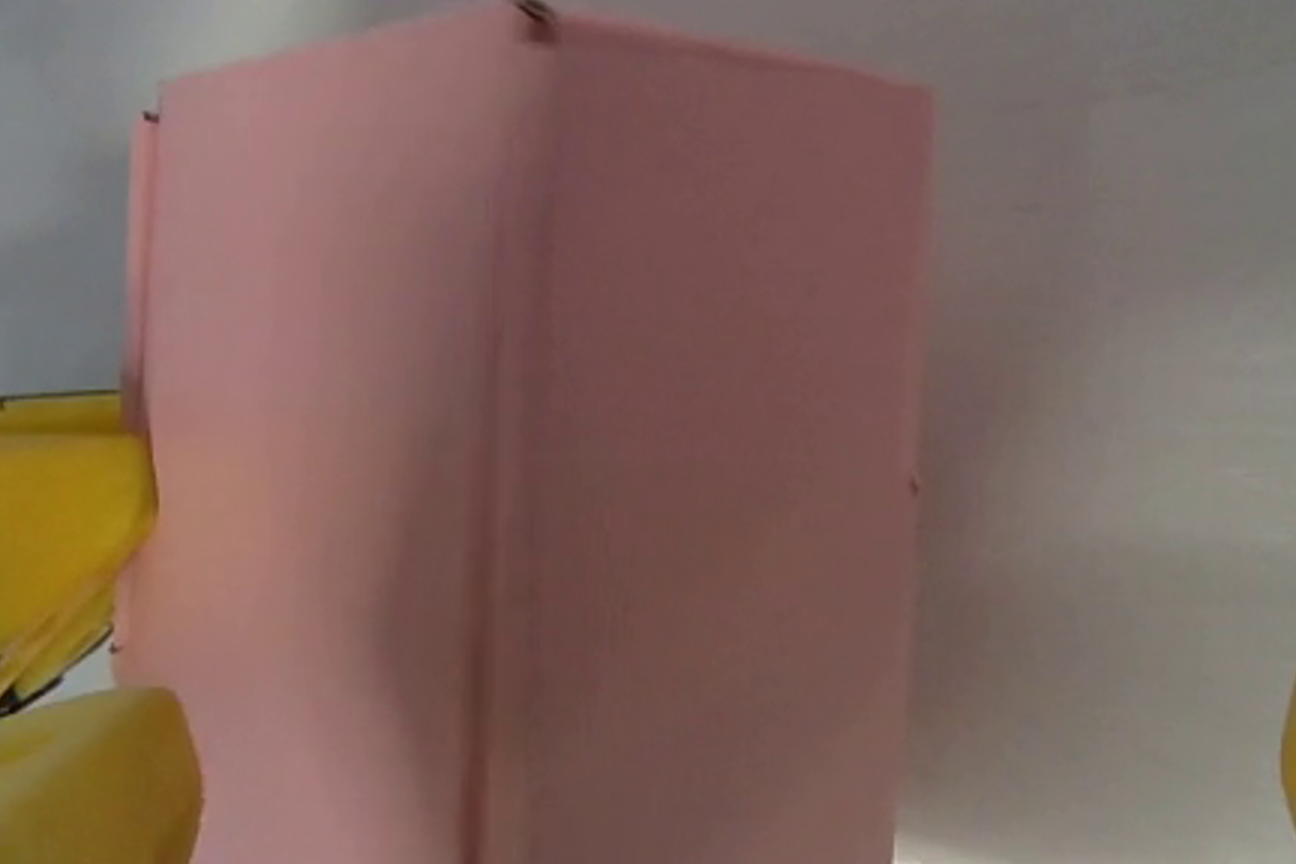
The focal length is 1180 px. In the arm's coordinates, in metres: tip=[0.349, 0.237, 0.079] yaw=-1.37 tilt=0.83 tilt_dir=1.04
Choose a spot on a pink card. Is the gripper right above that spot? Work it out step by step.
Pink card: pixel (529, 316)
Going straight down, the gripper lands at: (1039, 589)
Gap right in the image ≈ -0.008 m
Gap up in the image ≈ 0.032 m
Image right, in the arm's axes = (cos(yaw), sin(yaw)) = (cos(-1.37), sin(-1.37)) = (0.199, -0.980)
Image up, in the arm's axes = (-sin(yaw), cos(yaw)) = (0.980, 0.199)
Move = gap right * image right + gap up * image up = -0.008 * (0.199, -0.980) + 0.032 * (0.980, 0.199) = (0.030, 0.014) m
Goal = tip + move = (0.349, 0.237) + (0.030, 0.014) = (0.379, 0.251) m
Length of the move = sqrt(0.030^2 + 0.014^2) = 0.033 m
Lined up (within 0.02 m)? 0.033 >= 0.02, so no
